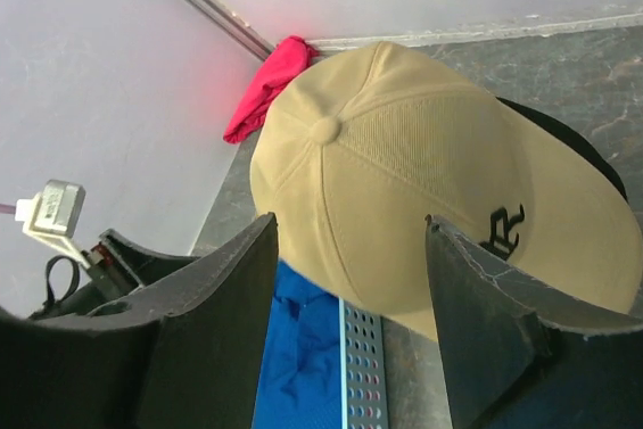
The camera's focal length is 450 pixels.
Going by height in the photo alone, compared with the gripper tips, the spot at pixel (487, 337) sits lower.
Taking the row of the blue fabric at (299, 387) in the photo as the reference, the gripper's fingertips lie above it.
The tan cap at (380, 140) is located 8.8 cm from the end effector's fingertips.
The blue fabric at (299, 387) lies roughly 36.3 cm from the fingertips.
